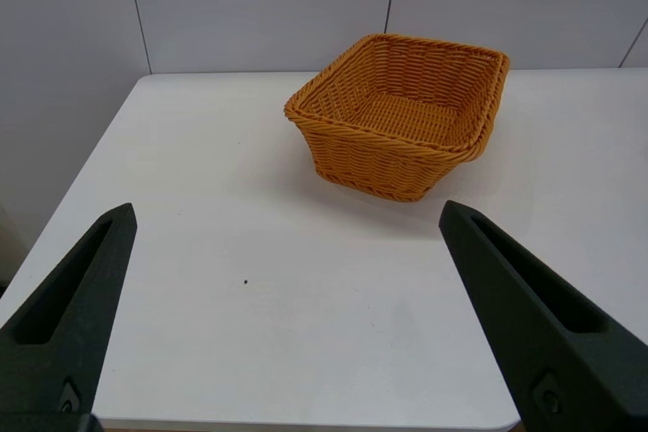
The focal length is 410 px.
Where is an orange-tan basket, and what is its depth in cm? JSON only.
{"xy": [393, 112], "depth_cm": 56.6}
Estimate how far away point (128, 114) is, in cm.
60.4
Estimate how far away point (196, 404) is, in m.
0.29
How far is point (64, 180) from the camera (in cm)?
88.4
